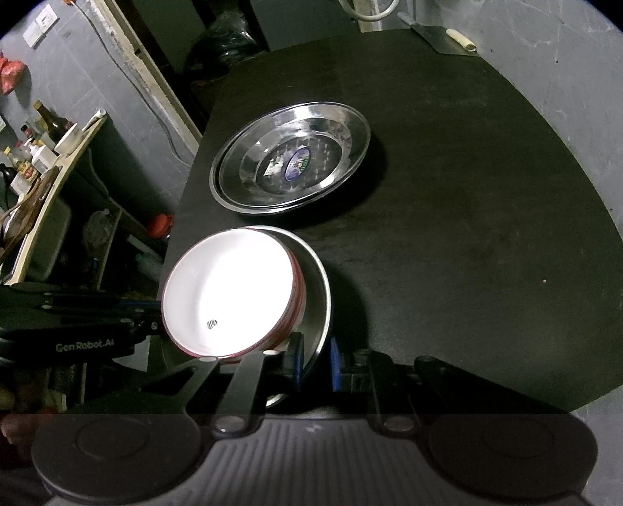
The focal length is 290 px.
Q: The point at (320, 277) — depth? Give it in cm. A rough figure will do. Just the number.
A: 16
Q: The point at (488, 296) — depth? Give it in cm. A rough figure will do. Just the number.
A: 18
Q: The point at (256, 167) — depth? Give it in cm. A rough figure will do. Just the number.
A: 30
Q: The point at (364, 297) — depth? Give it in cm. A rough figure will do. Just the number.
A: 21
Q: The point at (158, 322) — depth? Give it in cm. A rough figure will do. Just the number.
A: 17
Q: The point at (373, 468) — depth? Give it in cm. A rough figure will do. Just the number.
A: 4
